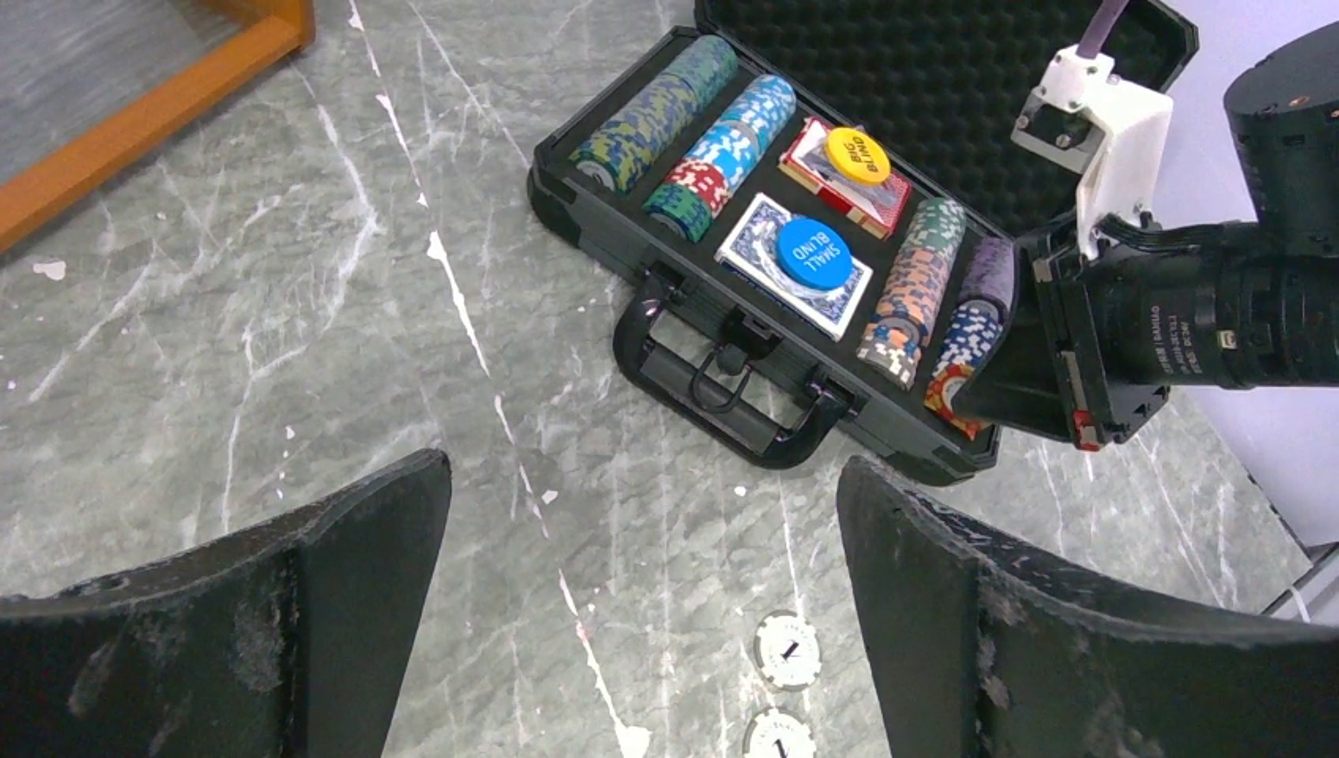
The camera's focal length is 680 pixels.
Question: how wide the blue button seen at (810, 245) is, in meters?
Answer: Measured across, the blue button seen at (810, 245) comes to 0.049 m.

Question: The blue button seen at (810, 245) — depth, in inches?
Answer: The range from the camera to the blue button seen at (810, 245) is 16.0 in.

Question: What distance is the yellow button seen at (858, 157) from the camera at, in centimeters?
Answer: From where the picture was taken, the yellow button seen at (858, 157) is about 46.6 cm away.

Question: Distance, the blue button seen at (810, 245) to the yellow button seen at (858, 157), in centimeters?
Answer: As the crow flies, the blue button seen at (810, 245) to the yellow button seen at (858, 157) is 10.4 cm.

